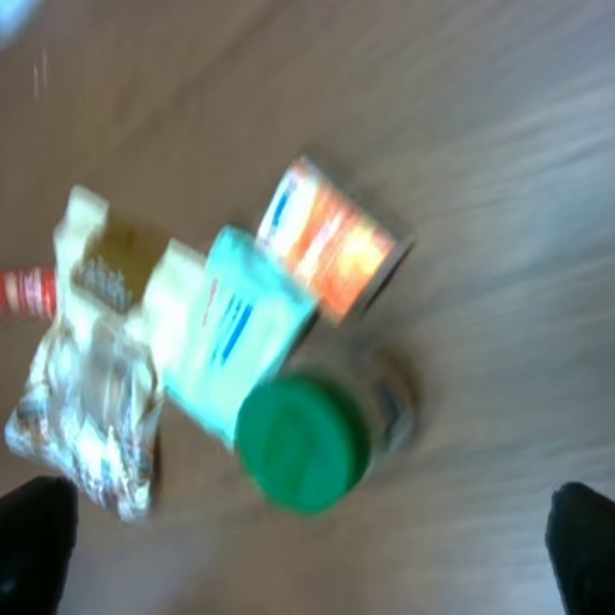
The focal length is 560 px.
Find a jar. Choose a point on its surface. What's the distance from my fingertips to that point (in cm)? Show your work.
Where the fingertips would meet: at (313, 508), depth ≈ 9.5 cm
Jar: at (325, 424), depth ≈ 25.2 cm
Forward = object depth - fingertip depth = 25.2 - 9.5 = 15.7 cm
Right of the fingertips ≈ 0.5 cm
Down from the fingertips ≈ 1.9 cm
Distance = sqrt(forward^2 + right^2 + down^2) = sqrt(15.7^2 + 0.5^2 + 1.9^2) = 15.8 cm
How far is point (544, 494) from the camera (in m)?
0.288
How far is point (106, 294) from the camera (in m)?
0.404
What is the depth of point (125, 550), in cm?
48.8
